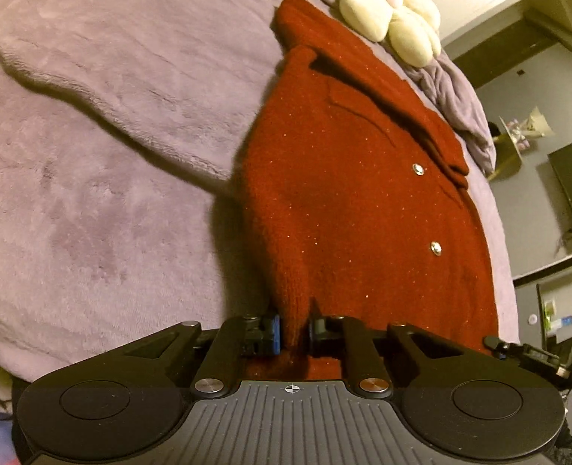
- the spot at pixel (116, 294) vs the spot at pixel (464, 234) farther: The spot at pixel (464, 234)
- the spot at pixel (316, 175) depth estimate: 19.8 cm
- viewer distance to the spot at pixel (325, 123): 23.1 cm
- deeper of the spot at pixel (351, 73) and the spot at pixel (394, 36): The spot at pixel (394, 36)
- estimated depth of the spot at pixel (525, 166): 165.9 cm
